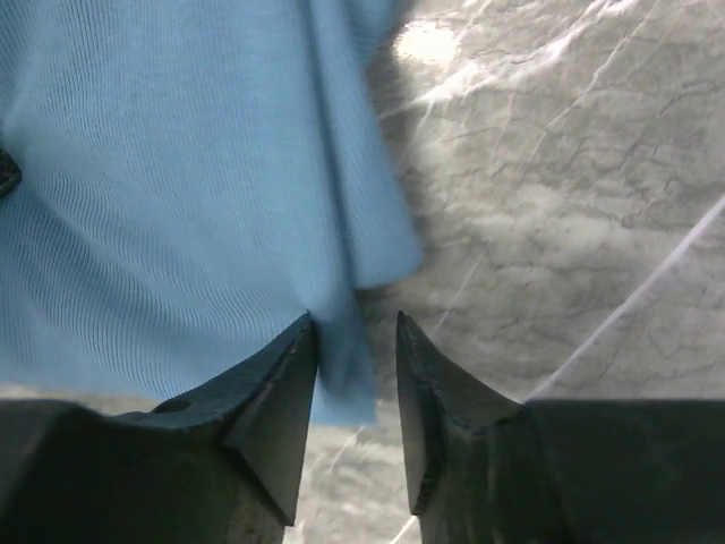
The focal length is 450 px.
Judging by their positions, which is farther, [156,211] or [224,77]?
[156,211]

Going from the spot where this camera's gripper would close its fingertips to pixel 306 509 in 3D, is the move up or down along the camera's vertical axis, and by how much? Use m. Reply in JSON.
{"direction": "down", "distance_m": 0.093}

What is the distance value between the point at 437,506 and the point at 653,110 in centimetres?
10.8

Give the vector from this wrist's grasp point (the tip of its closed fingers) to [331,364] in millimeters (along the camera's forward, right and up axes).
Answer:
(6, -9, -14)

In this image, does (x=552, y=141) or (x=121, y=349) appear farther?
(x=121, y=349)

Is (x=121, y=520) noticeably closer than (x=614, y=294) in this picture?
Yes

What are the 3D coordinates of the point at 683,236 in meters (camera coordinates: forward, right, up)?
(0.120, 0.085, 0.009)

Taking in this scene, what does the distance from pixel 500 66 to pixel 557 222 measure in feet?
0.15

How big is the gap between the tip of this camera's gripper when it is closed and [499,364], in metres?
0.05

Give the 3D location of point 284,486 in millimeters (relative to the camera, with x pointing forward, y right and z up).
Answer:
(100, -20, -49)

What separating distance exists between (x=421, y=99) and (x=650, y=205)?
2.74 inches

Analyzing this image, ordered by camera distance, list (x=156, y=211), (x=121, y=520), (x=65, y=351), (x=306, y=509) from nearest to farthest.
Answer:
1. (x=121, y=520)
2. (x=156, y=211)
3. (x=65, y=351)
4. (x=306, y=509)

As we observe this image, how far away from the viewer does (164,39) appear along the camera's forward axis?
13.5 centimetres

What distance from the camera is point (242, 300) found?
0.16 meters

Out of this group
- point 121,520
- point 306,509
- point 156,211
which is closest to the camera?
point 121,520

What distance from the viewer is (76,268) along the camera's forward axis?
0.575ft

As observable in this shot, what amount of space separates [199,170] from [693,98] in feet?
0.47

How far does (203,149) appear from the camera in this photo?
0.15m

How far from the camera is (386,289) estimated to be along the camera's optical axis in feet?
0.50

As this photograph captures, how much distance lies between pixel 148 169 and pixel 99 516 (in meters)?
0.14

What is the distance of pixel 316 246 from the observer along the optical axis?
14.1cm

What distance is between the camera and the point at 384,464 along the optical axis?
182 millimetres

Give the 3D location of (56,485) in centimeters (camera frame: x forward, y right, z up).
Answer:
(3.4, -2.4, -1.7)

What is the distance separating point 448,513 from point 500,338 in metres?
0.09

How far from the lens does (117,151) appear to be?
0.506 ft

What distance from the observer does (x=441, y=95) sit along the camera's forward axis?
126mm

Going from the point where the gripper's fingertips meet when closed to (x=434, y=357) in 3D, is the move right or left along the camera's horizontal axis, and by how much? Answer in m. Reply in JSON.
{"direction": "right", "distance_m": 0.020}
